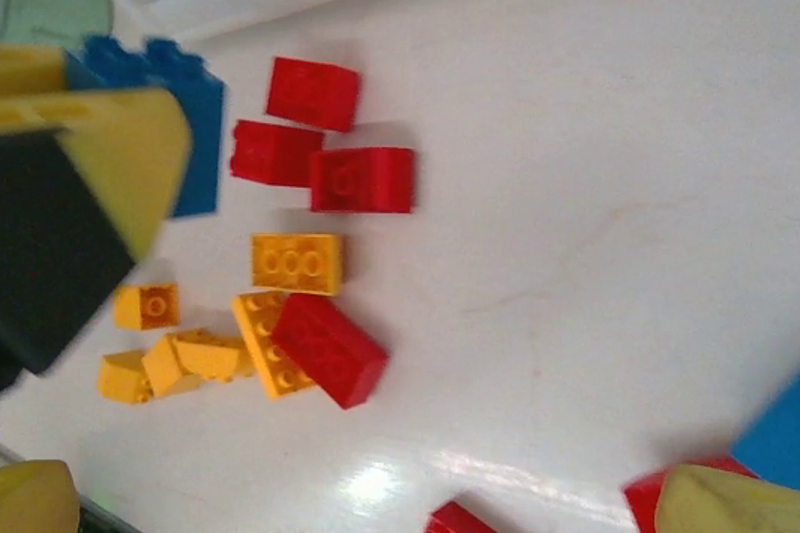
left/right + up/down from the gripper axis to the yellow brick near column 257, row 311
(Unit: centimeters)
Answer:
Left 6.2 cm, down 9.7 cm
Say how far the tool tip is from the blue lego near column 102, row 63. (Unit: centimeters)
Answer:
11.8 cm
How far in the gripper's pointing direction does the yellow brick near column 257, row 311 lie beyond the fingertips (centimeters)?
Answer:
22.8 cm
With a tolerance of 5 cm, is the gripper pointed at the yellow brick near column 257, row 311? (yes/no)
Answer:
No
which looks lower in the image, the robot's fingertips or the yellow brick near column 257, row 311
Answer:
The robot's fingertips
